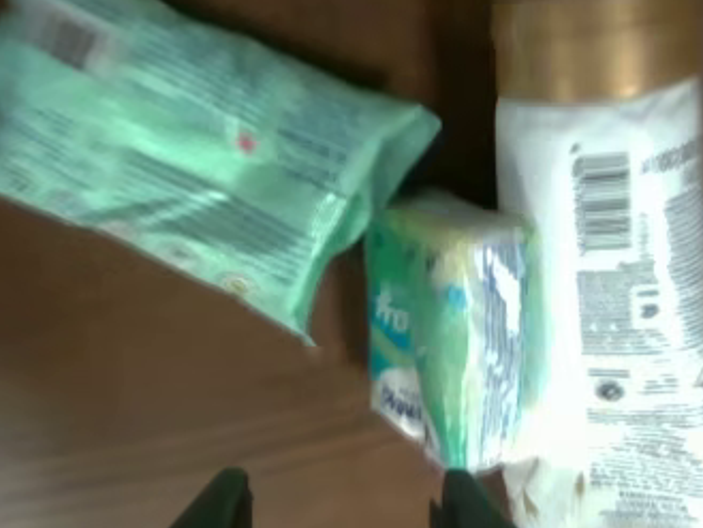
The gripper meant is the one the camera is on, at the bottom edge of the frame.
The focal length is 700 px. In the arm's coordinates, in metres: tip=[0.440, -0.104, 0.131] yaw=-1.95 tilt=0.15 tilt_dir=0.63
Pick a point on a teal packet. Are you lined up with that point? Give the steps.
Teal packet: pixel (447, 251)
Going straight down, the gripper lands at: (390, 240)
Offset right in the picture ≈ 0.015 m
Offset up in the picture ≈ 0.003 m
Picture right, in the arm's axes = (cos(yaw), sin(yaw)) = (cos(-1.95), sin(-1.95)) = (-0.370, -0.929)
Picture up, in the arm's axes = (-sin(yaw), cos(yaw)) = (0.929, -0.370)
Move = offset right × picture right + offset up × picture up = 0.015 × (-0.370, -0.929) + 0.003 × (0.929, -0.370) = (-0.003, -0.015) m
New position = tip + move = (0.440, -0.104) + (-0.003, -0.015) = (0.437, -0.119) m
Length of the move = √((-0.003)² + (-0.015)²) = 0.015 m
Lined up (within 0.02 m)? 0.015 < 0.02, so yes
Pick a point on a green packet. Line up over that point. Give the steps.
Green packet: pixel (167, 135)
Going straight down, the gripper lands at: (390, 240)
Offset right in the picture ≈ -0.063 m
Offset up in the picture ≈ 0.029 m
Picture right, in the arm's axes = (cos(yaw), sin(yaw)) = (cos(-1.95), sin(-1.95)) = (-0.370, -0.929)
Picture up, in the arm's axes = (-sin(yaw), cos(yaw)) = (0.929, -0.370)
Move = offset right × picture right + offset up × picture up = -0.063 × (-0.370, -0.929) + 0.029 × (0.929, -0.370) = (0.050, 0.048) m
New position = tip + move = (0.440, -0.104) + (0.050, 0.048) = (0.490, -0.056) m
Length of the move = √(0.050² + 0.048²) = 0.069 m
Already lined up (within 0.02 m)? 0.069 ≥ 0.02, so no
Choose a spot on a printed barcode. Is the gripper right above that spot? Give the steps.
Printed barcode: pixel (599, 167)
Going straight down, the gripper lands at: (390, 240)
Offset right in the picture ≈ 0.051 m
Offset up in the picture ≈ 0.025 m
Picture right, in the arm's axes = (cos(yaw), sin(yaw)) = (cos(-1.95), sin(-1.95)) = (-0.370, -0.929)
Picture up, in the arm's axes = (-sin(yaw), cos(yaw)) = (0.929, -0.370)
Move = offset right × picture right + offset up × picture up = 0.051 × (-0.370, -0.929) + 0.025 × (0.929, -0.370) = (0.004, -0.057) m
New position = tip + move = (0.440, -0.104) + (0.004, -0.057) = (0.444, -0.161) m
Length of the move = √(0.004² + (-0.057)²) = 0.057 m
Lined up (within 0.02 m)? 0.057 ≥ 0.02, so no
